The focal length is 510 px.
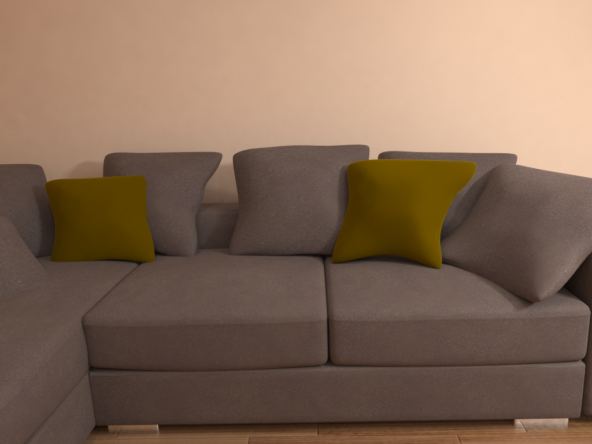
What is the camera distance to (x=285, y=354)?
81.0 inches

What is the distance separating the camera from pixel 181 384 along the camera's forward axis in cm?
211

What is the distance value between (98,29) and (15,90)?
0.68m

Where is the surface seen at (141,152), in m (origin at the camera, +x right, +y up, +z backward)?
(-1.01, 0.46, -3.35)

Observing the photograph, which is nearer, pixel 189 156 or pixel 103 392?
pixel 103 392

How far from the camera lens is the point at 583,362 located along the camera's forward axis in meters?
2.04

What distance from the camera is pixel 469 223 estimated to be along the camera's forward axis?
242 centimetres

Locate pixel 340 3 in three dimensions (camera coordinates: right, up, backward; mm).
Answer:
(271, 1322, -3098)

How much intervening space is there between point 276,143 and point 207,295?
1.42 metres

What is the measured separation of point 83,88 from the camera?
327 centimetres

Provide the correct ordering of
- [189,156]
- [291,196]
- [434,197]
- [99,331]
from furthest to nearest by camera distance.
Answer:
[189,156], [291,196], [434,197], [99,331]

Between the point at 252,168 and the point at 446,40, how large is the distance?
1453mm

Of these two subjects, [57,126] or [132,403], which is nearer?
[132,403]

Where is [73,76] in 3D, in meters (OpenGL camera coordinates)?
(-1.41, 0.93, -3.25)

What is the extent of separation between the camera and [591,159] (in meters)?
3.27

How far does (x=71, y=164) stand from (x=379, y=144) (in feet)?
6.63

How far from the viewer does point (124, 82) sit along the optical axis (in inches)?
128

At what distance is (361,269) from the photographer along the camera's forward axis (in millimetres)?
2450

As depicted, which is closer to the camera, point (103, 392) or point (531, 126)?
point (103, 392)

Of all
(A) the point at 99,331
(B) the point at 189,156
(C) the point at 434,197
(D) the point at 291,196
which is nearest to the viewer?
(A) the point at 99,331

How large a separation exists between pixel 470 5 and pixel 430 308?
202cm

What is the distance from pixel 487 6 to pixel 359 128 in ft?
3.40

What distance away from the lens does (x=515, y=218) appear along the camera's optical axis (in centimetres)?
219
